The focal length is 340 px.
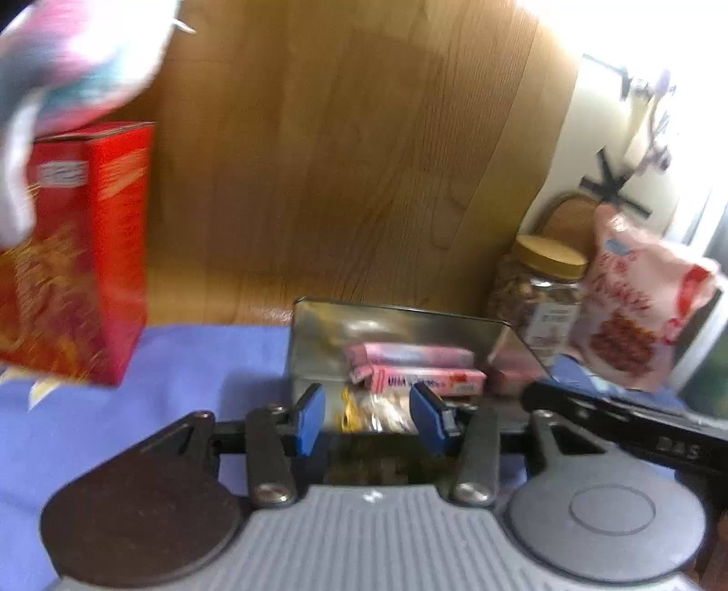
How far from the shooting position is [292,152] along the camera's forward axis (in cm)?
27.2

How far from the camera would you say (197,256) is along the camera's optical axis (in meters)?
0.30

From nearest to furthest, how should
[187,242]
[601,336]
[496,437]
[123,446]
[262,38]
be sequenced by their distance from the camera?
[496,437] < [123,446] < [262,38] < [187,242] < [601,336]

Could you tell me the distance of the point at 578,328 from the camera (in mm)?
431

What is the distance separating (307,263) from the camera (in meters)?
0.35

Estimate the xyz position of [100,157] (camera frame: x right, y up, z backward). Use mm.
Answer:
(-158, 89, -133)

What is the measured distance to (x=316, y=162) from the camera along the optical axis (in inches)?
11.14

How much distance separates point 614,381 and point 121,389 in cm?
58.5

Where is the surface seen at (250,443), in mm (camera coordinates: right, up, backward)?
(-31, -33, -76)

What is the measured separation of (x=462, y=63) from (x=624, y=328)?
0.39 metres

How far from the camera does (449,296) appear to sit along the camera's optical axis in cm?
42.2

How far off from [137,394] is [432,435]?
23.5cm

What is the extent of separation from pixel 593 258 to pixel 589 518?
0.46 meters

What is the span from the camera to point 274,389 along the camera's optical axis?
267 millimetres

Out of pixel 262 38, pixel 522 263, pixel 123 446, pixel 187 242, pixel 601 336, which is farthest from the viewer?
pixel 601 336

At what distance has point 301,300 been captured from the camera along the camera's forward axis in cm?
25.2

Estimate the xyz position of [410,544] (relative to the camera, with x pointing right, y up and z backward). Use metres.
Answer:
(0.006, -0.039, -0.047)

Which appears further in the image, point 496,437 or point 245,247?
point 245,247

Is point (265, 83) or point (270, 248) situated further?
point (270, 248)

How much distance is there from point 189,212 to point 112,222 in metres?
0.11

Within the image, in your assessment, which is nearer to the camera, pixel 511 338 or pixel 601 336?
pixel 511 338

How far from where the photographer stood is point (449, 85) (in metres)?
0.26

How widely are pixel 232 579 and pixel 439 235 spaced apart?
1.193 ft
